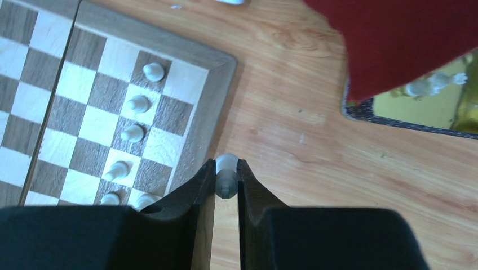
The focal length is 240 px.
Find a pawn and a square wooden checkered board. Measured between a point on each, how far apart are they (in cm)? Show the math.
Pawn: pixel (153, 70), depth: about 20.7 cm
Square wooden checkered board: pixel (115, 44), depth: about 20.8 cm
Difference in the image plane: about 4.1 cm
Depth difference = 20.8 - 20.7 = 0.1 cm
Straight-line distance = sqrt(difference in the image plane^2 + depth difference^2) = sqrt(4.1^2 + 0.1^2) = 4.1 cm
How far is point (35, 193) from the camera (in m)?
0.219
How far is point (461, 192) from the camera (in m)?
0.266
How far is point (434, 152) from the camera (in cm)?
25.9
